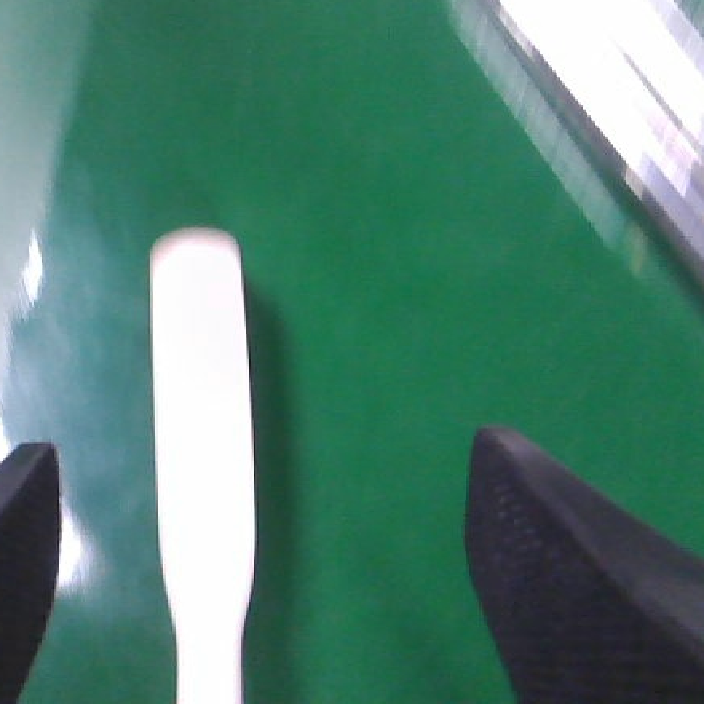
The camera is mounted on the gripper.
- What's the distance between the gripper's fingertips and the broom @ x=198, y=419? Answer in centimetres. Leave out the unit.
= 19.8
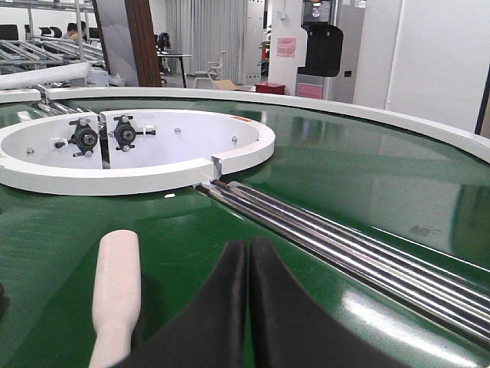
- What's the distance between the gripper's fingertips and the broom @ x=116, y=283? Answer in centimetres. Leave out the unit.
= 24.1
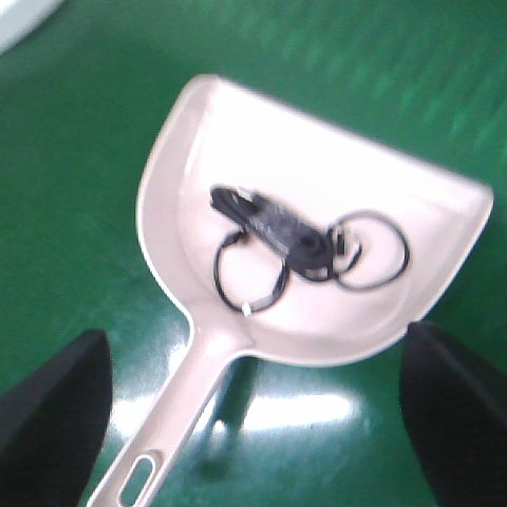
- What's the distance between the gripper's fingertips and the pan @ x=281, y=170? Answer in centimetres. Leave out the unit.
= 29.1
